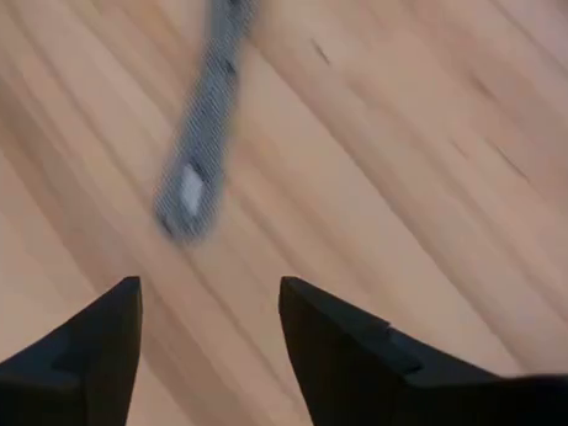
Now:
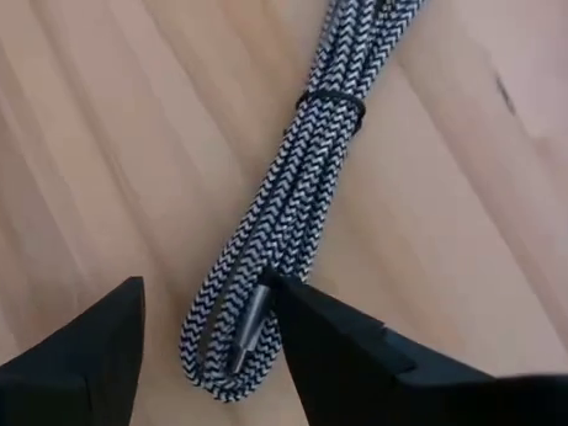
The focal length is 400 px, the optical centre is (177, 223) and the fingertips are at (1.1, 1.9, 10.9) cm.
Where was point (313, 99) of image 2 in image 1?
[204, 68]
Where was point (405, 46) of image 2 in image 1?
[258, 32]
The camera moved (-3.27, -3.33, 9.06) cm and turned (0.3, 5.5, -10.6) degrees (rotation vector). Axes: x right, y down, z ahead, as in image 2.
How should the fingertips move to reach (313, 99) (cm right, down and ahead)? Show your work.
Match in image 1: (204, 68)
Lens distortion: small
Without the rotation = (204, 68) rotated by (-0.3, -5.5, 10.6) degrees = (193, 75)
Disparity in x = 193 - 313 = -120 px
Pixels from centre = 193 - 177 = 16 px
Depth = (focal length × move right - pixels from centre × move ahead) / disparity = (400 × (-3.27) - 16 × 9.06) / (-120) = (-1308 - 144.96) / (-120) = -1452.96 / (-120) = 12.1 cm
Right of the camera = (x - centre x) × depth / focal length = (313 - 177) × 12.1 / 400 = 4.1 cm
Down from the camera = (y - centre y) × depth / focal length = (99 - 223) × 12.1 / 400 = -3.8 cm
From the fingertips = (right, down, depth) - fingertips = (4.1, -3.8, 12.1) - (1.1, 1.9, 10.9) = (3.0, -5.7, 1.2) cm
Between the fingers? no
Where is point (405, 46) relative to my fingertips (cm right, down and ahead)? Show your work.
Match in image 1: (258, 32)
Lens distortion: small
Without the rotation = (258, 32) rotated by (-0.3, -5.5, 10.6) degrees = (251, 52)
Disparity in x = 251 - 405 = -154 px
Pixels from centre = 251 - 177 = 74 px
Depth = (focal length × move right - pixels from centre × move ahead) / disparity = (400 × (-3.27) - 74 × 9.06) / (-154) = (-1308 - 670.44) / (-154) = -1978.44 / (-154) = 12.8 cm
Right of the camera ≈ 7.4 cm
Down from the camera ≈ -5.8 cm
From the fingertips = (right, down, depth) - fingertips = (7.4, -5.8, 12.8) - (1.1, 1.9, 10.9) = (6.3, -7.7, 1.9) cm
Between the fingers? no
